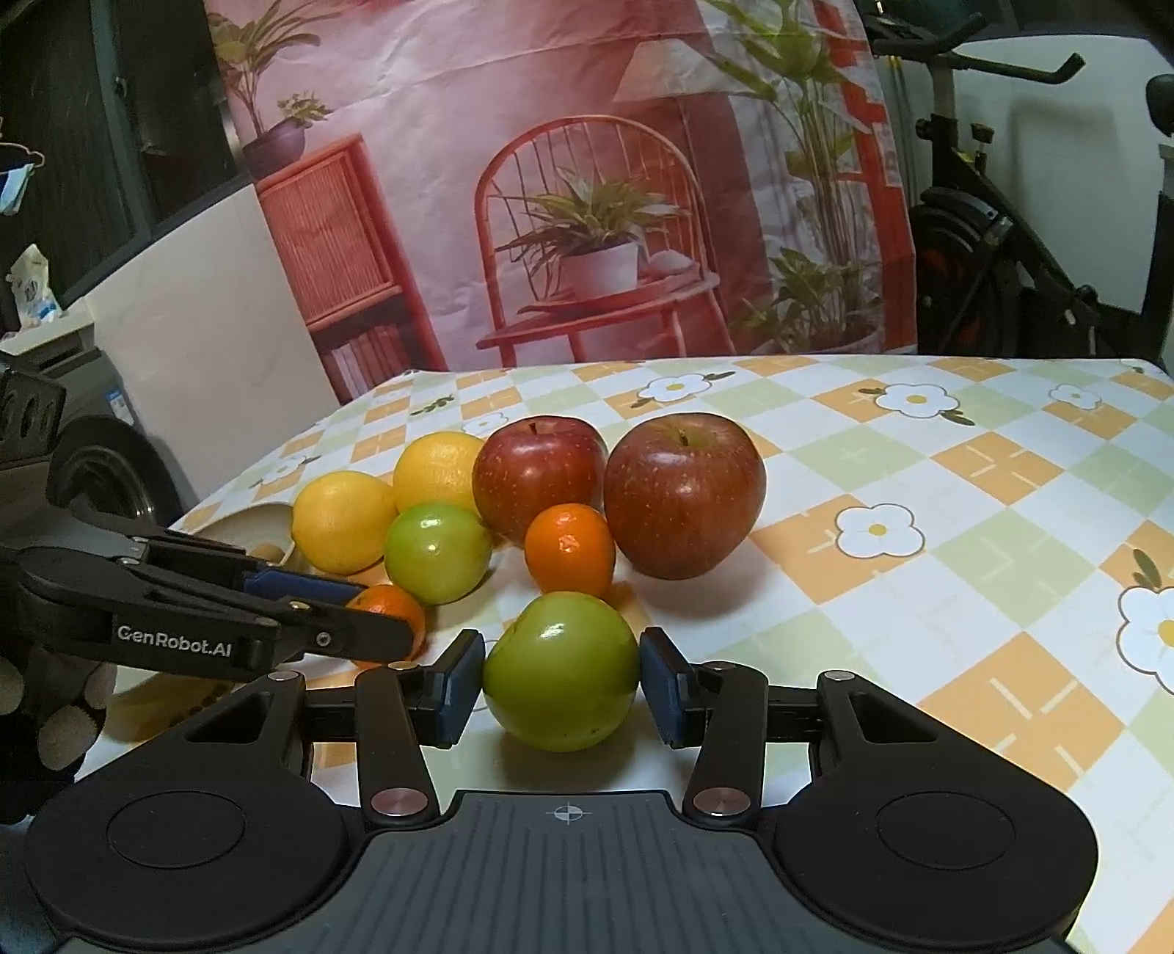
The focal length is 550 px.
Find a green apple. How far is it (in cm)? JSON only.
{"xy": [560, 677], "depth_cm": 12.3}
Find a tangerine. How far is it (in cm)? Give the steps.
Location: (569, 538)
Edges: (524, 544), (615, 553)
Span in pixels = √((615 - 524)² + (553 - 544)²) = 91 px
True span ≈ 3.5 cm
Depth = focal length · true span / span in pixels = 550 · 3.5 / 91 = 21.2 cm
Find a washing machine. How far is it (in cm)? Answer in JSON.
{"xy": [108, 465], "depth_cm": 96.1}
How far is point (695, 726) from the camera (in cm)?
9.3
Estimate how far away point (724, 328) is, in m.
0.984
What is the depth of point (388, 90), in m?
0.677
